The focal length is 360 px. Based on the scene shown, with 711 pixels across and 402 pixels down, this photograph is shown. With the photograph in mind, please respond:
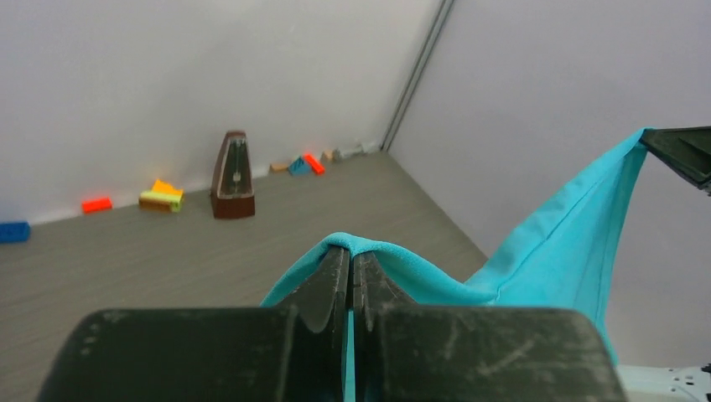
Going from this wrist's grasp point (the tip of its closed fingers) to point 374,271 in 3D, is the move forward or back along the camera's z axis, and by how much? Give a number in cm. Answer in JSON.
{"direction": "back", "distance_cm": 4.5}

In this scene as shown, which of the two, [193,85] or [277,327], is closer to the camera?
[277,327]

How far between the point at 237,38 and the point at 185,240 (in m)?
0.423

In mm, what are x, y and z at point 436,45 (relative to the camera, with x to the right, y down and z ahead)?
(225, -435, 1002)

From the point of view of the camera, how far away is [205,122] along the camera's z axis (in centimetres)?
77.9

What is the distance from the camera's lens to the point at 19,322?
0.573m

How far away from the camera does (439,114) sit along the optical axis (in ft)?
3.433

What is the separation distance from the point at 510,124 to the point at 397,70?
347mm

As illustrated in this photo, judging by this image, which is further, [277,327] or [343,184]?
[343,184]

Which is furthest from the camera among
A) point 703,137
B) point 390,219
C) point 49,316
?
point 390,219

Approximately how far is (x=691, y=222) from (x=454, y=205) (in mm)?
525

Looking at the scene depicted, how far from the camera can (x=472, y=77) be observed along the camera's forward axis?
3.089 ft

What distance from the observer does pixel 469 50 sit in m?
0.930

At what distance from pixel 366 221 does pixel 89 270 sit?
1.979 ft

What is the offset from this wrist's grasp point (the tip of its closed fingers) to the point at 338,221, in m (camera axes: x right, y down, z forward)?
(-0.041, 0.032, 0.777)

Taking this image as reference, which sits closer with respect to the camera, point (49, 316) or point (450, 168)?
point (49, 316)

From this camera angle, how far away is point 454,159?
1038 millimetres

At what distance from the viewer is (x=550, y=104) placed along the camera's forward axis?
80.9 centimetres

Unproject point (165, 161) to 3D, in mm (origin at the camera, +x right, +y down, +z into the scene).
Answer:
(-414, -89, 785)

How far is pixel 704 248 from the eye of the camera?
668 mm

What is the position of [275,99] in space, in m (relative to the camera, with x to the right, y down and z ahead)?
(-0.188, -0.241, 0.847)

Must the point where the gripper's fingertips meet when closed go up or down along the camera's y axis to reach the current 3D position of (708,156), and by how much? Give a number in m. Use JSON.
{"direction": "up", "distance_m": 0.068}

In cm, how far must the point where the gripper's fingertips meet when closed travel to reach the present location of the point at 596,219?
29.8

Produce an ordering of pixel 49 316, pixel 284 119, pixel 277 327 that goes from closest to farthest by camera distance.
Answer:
pixel 277 327
pixel 49 316
pixel 284 119

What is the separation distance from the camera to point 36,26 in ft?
1.678

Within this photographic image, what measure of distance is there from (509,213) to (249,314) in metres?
0.999

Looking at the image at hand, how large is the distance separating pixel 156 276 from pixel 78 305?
0.409ft
